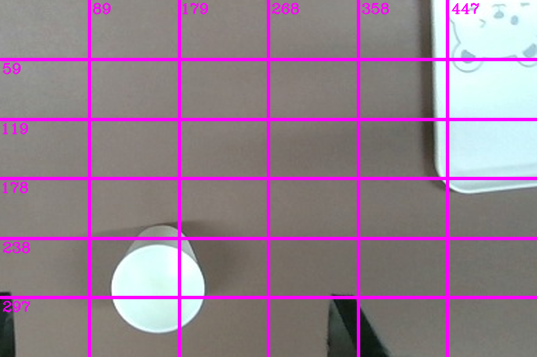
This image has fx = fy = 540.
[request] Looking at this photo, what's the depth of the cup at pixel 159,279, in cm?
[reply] 44.4cm.
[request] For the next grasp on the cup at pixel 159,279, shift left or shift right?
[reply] Left.
